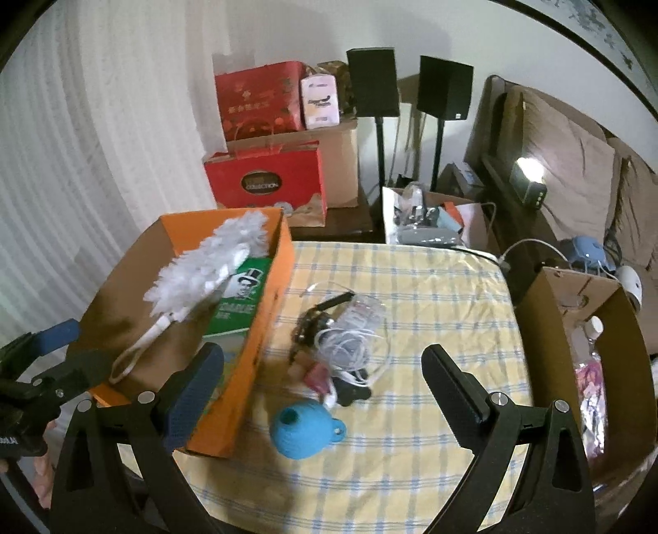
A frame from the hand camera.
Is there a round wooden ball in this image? Nope.
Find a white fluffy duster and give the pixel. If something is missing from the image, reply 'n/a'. (206, 267)
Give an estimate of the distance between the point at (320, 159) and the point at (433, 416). 24.9 inches.
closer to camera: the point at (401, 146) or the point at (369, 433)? The point at (369, 433).
